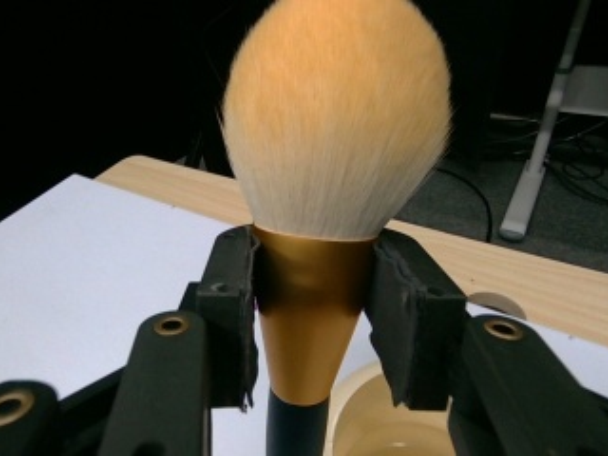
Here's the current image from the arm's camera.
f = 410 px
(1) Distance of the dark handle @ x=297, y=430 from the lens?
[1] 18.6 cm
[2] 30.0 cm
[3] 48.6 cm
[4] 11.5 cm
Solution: [4]
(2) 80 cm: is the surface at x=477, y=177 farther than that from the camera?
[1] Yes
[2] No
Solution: [1]
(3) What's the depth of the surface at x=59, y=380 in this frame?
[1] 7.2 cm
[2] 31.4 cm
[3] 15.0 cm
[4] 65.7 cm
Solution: [2]
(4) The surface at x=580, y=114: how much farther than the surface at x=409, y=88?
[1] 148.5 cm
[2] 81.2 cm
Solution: [1]
